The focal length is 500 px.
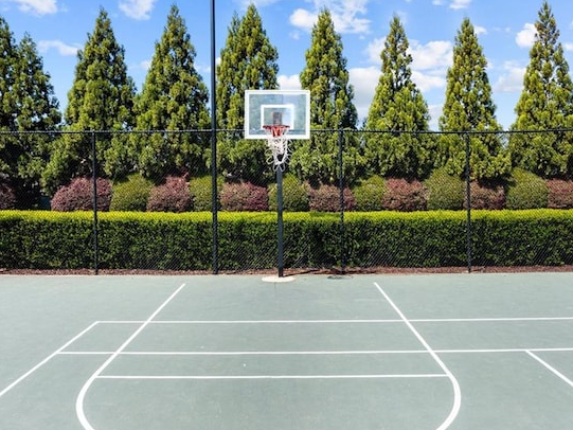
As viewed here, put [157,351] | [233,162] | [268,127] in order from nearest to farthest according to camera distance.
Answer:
[157,351] → [268,127] → [233,162]

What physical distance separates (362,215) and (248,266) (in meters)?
2.82

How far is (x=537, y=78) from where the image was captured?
17.5 metres

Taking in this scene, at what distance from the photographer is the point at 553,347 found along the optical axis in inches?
225

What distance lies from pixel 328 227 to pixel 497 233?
3.81 metres

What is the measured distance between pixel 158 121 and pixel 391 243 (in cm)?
882

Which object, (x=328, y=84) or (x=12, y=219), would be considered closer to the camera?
(x=12, y=219)

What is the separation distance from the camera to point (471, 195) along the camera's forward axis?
16020 mm

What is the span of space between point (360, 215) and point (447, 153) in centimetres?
635

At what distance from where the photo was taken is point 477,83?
16369mm

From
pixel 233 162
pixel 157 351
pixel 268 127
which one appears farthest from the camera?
pixel 233 162

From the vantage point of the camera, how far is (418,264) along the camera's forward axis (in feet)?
37.1

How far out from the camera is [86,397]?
14.5 ft

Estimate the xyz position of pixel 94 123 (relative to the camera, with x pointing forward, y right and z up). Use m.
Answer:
(15.94, -6.10, 2.92)

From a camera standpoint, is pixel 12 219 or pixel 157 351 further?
pixel 12 219

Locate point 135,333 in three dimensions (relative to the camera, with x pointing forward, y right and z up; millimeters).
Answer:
(6522, -1974, -1539)

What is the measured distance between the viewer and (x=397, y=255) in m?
11.3

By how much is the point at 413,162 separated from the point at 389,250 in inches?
220

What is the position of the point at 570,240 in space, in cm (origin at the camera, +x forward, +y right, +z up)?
(1121, 642, -59)

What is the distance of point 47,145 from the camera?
54.2 ft

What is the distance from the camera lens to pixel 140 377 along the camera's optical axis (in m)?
4.91

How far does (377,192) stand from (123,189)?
26.3 ft

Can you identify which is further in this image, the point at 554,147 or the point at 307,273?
the point at 554,147
